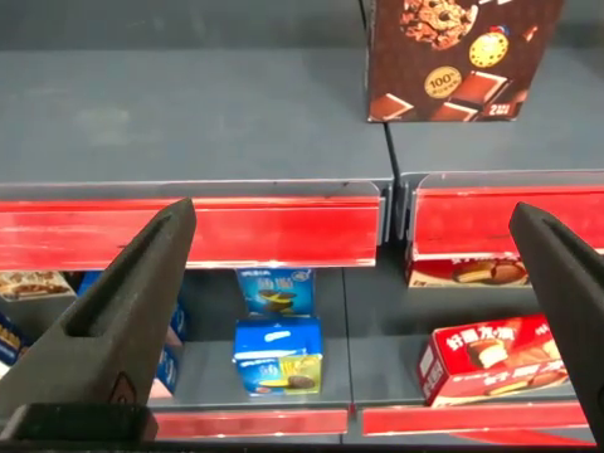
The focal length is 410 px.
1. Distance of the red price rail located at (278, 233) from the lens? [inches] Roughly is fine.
9 inches or so.
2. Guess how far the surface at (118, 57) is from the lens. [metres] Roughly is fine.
0.30 metres.
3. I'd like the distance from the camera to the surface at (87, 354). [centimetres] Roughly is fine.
Around 7 centimetres.
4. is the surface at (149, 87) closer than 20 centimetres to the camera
No.
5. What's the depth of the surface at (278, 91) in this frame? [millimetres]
268 millimetres or so.
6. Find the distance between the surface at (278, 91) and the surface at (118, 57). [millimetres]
Approximately 125 millimetres.
